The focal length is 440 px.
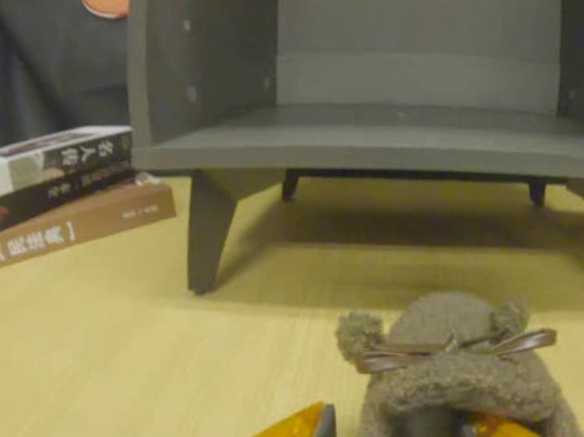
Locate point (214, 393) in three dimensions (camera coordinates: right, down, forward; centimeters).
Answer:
(-4.9, 11.4, 23.2)

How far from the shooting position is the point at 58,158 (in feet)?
1.504

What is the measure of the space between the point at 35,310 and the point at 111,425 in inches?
7.04

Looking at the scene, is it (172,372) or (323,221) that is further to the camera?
(323,221)

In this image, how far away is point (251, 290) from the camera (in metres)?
0.345

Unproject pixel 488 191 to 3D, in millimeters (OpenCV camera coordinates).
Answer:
(275, -46, 573)

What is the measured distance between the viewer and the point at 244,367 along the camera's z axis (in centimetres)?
25.4

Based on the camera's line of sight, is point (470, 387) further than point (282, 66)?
No

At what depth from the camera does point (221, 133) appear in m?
0.339

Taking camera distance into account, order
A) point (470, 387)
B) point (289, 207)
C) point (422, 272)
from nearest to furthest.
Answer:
point (470, 387) < point (422, 272) < point (289, 207)

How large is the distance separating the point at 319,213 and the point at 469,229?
174 millimetres

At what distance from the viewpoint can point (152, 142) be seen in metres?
0.298

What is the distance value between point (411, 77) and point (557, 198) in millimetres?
284

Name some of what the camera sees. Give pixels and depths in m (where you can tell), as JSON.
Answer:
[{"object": "wooden table", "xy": [49, 395], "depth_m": 0.225}, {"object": "fuzzy grey-brown slipper", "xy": [443, 380], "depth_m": 0.123}, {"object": "shoe cabinet", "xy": [401, 135]}]

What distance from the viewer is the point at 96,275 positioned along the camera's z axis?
0.387 meters

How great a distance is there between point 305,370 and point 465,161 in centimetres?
17.6

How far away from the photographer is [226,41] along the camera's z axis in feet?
1.293

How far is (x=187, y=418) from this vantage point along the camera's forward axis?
0.212 m
